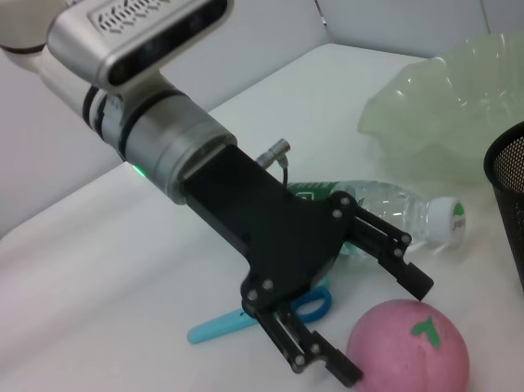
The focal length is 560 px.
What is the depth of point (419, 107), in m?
0.573
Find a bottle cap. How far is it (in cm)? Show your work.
Pixel: (446, 215)
Opposite edges: (446, 197), (446, 242)
Apparent size = 242 − 197 = 45 px
Real size ≈ 3.2 cm
Distance from the camera = focal length × real size / apparent size = 560 × 3.2 / 45 = 39.8 cm
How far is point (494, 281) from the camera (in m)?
0.383
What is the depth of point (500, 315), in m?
0.358
